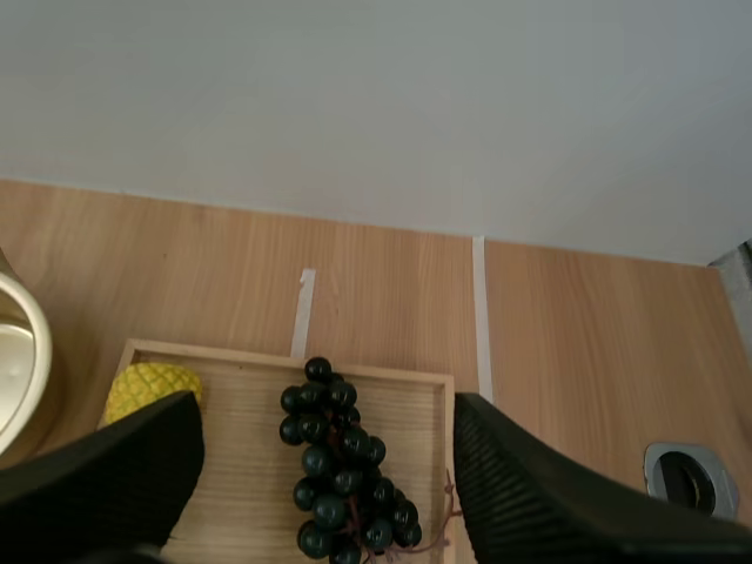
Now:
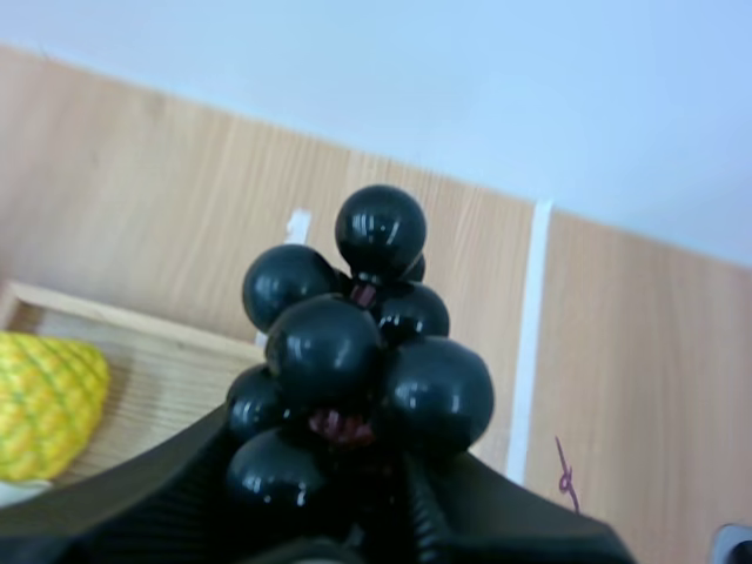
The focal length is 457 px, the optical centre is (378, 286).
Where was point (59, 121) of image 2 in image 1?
[138, 234]
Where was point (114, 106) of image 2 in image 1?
[172, 218]
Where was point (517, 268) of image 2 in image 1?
[466, 284]
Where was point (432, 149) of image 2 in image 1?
[392, 212]
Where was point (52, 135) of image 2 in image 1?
[135, 244]
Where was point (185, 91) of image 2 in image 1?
[218, 201]
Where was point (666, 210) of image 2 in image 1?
[562, 227]
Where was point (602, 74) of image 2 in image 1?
[481, 151]
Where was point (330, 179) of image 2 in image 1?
[325, 243]
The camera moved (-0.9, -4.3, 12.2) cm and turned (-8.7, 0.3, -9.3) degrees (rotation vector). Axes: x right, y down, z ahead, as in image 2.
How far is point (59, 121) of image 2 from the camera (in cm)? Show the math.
Same point in image 1: (138, 234)
Lens distortion: small
Without the rotation = (138, 234) rotated by (8.7, -0.3, 9.3) degrees = (144, 122)
Parallax in x = 144 - 59 = 85 px
Pixels from centre = 144 - 378 = -234 px
Depth = (focal length * move right - pixels from centre * move ahead) / parallax = (457 * (-0.9) - (-234) * 12.2) / 85 = (-411.3 - (-2854.8)) / 85 = 2443.5 / 85 = 28.7 cm
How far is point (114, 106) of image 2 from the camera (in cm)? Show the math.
Same point in image 1: (172, 218)
Lens distortion: small
Without the rotation = (172, 218) rotated by (8.7, -0.3, 9.3) degrees = (181, 110)
Parallax in x = 181 - 114 = 67 px
Pixels from centre = 181 - 378 = -197 px
Depth = (focal length * move right - pixels from centre * move ahead) / parallax = (457 * (-0.9) - (-197) * 12.2) / 67 = (-411.3 - (-2403.4)) / 67 = 1992.1 / 67 = 29.7 cm
